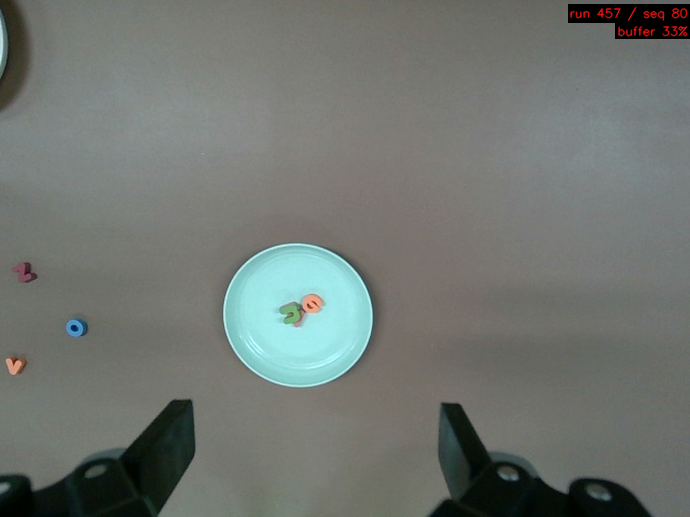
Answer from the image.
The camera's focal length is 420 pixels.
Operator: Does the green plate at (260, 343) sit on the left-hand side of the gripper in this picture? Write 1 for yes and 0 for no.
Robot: 1
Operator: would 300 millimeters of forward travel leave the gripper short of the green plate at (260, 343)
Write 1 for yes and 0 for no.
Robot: 1
